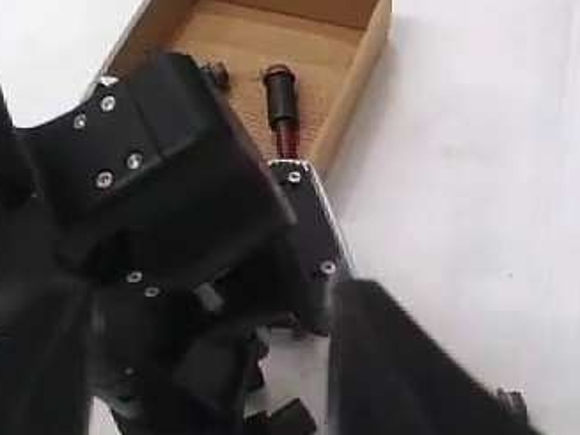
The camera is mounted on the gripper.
point (447, 325) z-depth (meters) ... 0.47
point (165, 268) camera depth (meters) ... 0.28
depth at point (41, 240) (meters) ... 0.25
